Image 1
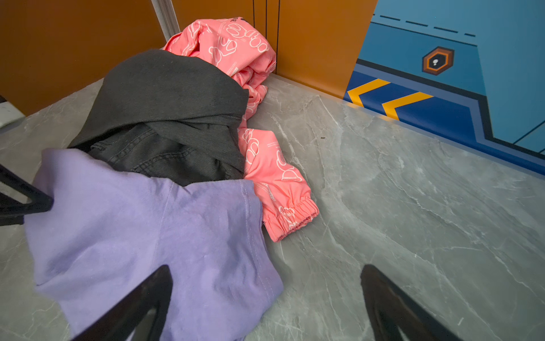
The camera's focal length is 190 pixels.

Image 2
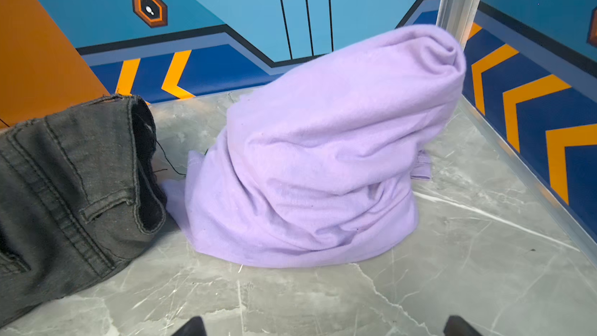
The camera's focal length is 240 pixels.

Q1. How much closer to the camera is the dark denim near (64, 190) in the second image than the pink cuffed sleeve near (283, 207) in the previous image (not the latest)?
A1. 93 mm

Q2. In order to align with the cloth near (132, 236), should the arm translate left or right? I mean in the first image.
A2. left

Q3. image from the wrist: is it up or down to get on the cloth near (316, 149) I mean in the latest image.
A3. up

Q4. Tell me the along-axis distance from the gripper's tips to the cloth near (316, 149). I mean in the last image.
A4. 122 mm

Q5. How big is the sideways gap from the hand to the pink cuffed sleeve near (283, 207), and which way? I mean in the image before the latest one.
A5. right 28 mm

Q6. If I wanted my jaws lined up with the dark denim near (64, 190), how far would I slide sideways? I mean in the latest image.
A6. left 206 mm

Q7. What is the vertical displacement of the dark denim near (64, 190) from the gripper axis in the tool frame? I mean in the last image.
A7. up 1 mm

